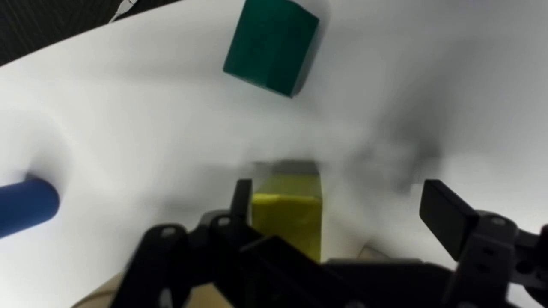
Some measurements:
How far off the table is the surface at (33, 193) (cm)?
approximately 1.5 cm
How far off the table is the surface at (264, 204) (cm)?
approximately 5.5 cm
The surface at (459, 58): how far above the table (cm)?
approximately 0.0 cm
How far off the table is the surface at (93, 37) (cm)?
approximately 0.0 cm
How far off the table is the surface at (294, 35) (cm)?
approximately 2.4 cm
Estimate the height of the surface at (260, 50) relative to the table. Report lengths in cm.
approximately 3.2 cm
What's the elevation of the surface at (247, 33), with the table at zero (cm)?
approximately 3.3 cm
